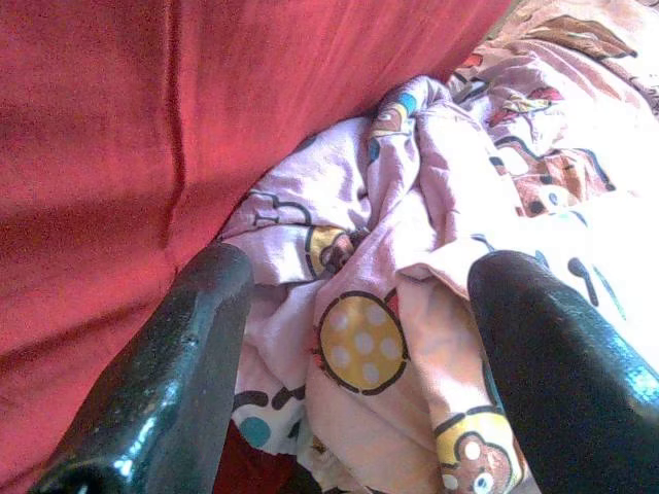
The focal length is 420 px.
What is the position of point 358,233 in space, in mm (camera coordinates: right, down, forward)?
(25, -12, 344)

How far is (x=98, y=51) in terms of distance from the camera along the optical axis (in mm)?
109

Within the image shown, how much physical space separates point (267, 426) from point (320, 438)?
0.043 meters

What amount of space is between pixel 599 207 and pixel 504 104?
25.5cm

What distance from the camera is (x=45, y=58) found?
9.9cm

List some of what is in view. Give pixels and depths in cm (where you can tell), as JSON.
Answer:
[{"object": "blanket", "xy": [412, 257]}, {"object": "red fabric", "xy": [155, 122], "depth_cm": 14.6}]

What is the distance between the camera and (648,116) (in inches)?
23.21

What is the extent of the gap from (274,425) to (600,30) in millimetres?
903

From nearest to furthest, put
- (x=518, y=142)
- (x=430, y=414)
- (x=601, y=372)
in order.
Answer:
(x=601, y=372) < (x=430, y=414) < (x=518, y=142)

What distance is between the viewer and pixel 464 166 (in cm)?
41.2

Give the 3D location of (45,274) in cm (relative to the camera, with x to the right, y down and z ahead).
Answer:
(-10.8, 1.0, 15.8)

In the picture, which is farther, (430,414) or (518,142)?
(518,142)

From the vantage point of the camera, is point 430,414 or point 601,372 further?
point 430,414

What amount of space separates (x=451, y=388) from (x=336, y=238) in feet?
0.463

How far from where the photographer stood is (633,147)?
1.744ft

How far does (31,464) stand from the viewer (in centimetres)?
22.7

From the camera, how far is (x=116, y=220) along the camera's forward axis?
6.73 inches

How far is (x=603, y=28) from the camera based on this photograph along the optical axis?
77.7 centimetres
